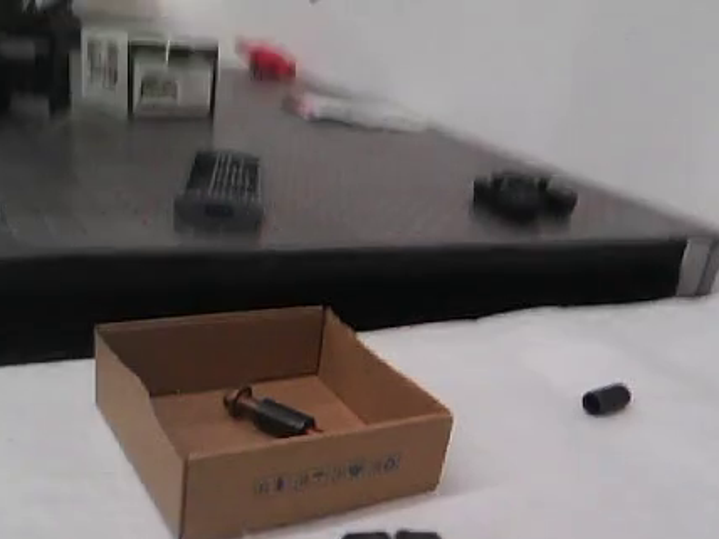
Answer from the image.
Q: The cardboard box width?
A: Width-wise, the cardboard box comes in at 178 mm.
Q: distance from camera to the cardboard box?
A: The cardboard box sits 403 mm from the camera.
